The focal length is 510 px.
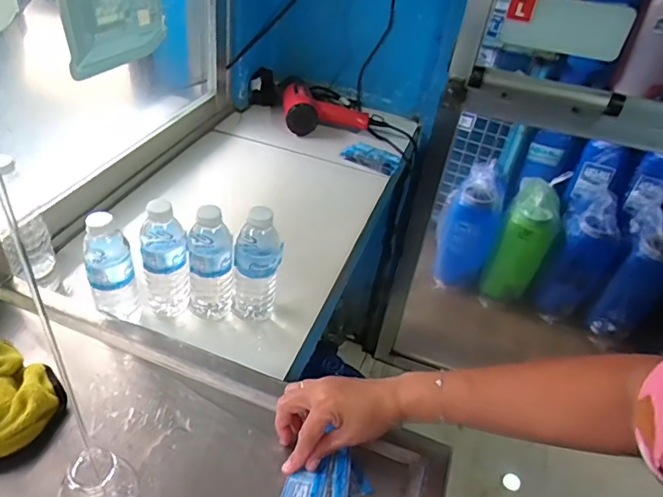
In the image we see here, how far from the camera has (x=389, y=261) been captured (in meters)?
1.55

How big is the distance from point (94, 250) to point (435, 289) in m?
1.69

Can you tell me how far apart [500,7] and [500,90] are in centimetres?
95.9

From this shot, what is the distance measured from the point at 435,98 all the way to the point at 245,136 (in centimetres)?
46.3

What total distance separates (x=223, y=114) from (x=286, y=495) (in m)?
0.90

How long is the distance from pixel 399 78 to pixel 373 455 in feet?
3.12

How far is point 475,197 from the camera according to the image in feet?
6.51

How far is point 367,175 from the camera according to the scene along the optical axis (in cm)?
107.9

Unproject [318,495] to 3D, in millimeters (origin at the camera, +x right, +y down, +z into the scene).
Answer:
(-13, 238, 493)

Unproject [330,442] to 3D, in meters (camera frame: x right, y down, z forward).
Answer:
(-0.002, 0.192, 0.509)

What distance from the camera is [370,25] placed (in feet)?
3.93

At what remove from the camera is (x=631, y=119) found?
105.9cm

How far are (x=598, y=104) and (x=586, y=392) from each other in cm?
80.2

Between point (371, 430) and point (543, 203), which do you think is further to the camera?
point (543, 203)

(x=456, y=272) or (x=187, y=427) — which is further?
(x=456, y=272)

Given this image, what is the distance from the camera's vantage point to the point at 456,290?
217.5cm

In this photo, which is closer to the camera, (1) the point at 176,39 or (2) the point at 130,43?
(2) the point at 130,43

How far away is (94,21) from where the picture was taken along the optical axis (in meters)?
0.73

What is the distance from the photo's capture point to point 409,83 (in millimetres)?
1252

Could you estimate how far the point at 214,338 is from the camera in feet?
2.28

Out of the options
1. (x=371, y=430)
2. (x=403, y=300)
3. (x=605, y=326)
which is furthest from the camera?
(x=605, y=326)

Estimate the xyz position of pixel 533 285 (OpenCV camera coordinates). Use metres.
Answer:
(0.799, 0.148, 2.109)

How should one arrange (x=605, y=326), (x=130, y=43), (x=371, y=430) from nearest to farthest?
(x=371, y=430)
(x=130, y=43)
(x=605, y=326)
